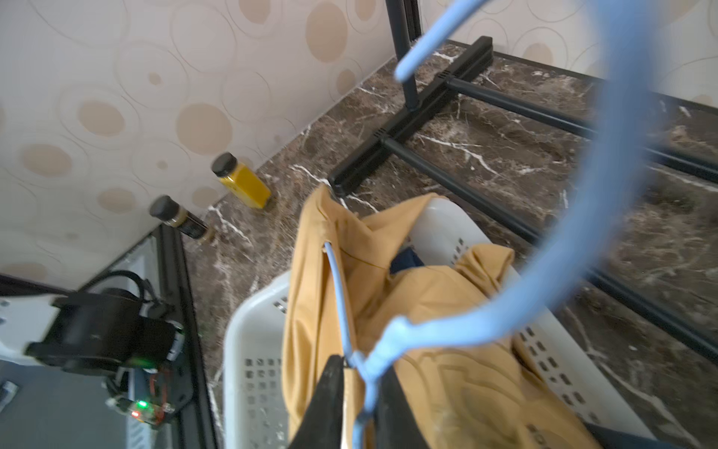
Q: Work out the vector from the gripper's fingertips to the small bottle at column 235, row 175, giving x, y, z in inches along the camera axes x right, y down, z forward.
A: (-8.3, -5.0, 13.3)
